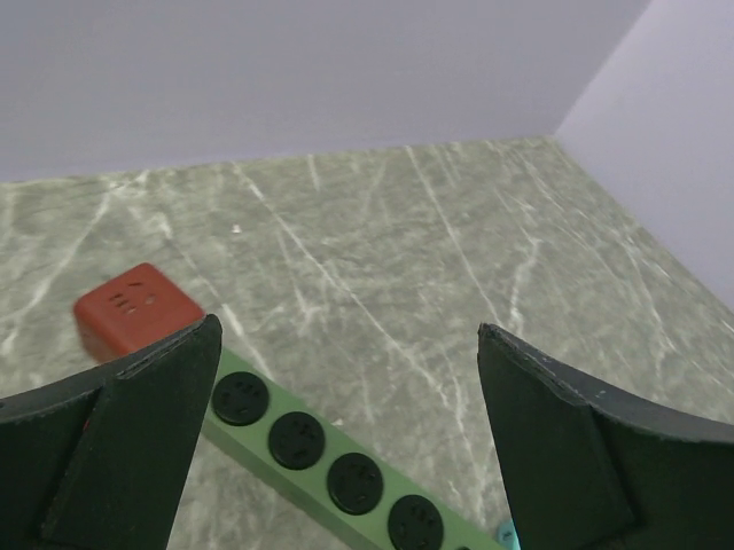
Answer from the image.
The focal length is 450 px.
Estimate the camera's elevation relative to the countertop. 311 mm
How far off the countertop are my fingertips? 190 mm
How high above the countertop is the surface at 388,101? 63 mm
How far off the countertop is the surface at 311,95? 71 mm
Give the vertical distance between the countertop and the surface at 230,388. 31 mm
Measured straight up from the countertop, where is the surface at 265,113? 52 mm
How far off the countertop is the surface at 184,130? 37 mm
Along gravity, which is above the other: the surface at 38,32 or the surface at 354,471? the surface at 38,32
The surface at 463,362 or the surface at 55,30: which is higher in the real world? the surface at 55,30
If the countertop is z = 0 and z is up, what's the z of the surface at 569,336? 0 mm
